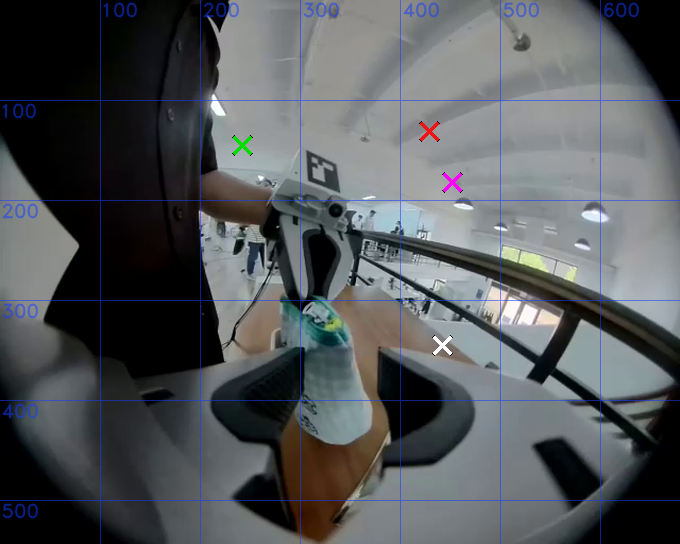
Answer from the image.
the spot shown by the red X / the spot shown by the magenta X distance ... 243 cm
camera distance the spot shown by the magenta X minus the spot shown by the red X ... 167 cm
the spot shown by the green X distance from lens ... 332 cm
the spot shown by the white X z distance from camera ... 40 cm
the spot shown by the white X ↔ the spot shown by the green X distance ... 549 cm
